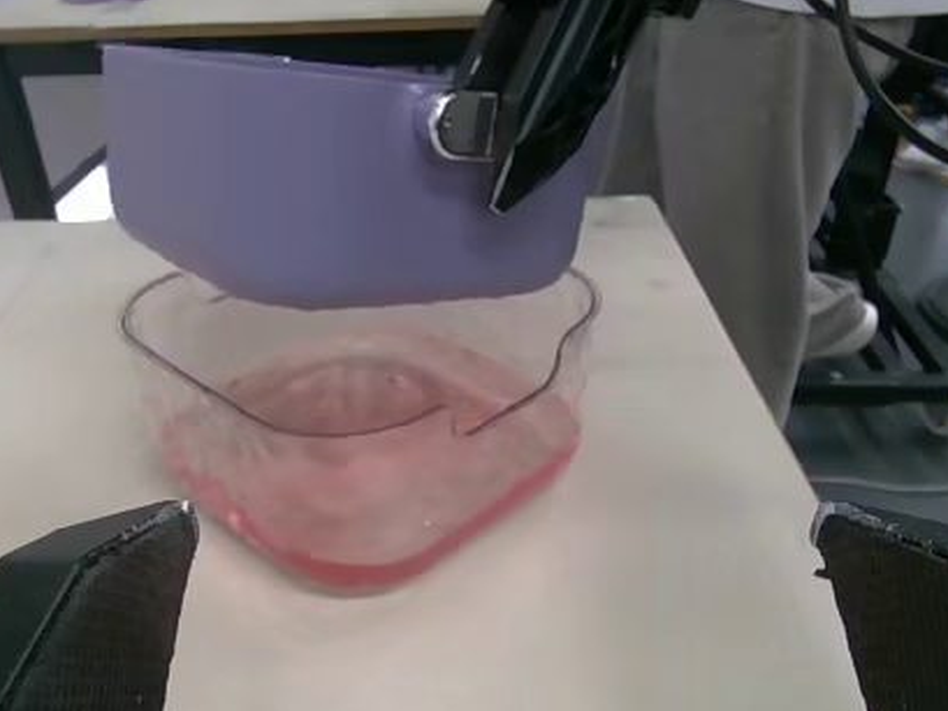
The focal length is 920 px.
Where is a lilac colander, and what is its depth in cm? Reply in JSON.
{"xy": [330, 188], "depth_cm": 24.4}
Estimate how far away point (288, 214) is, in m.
0.25
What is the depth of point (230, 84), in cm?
23.9
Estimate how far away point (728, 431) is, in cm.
39.6
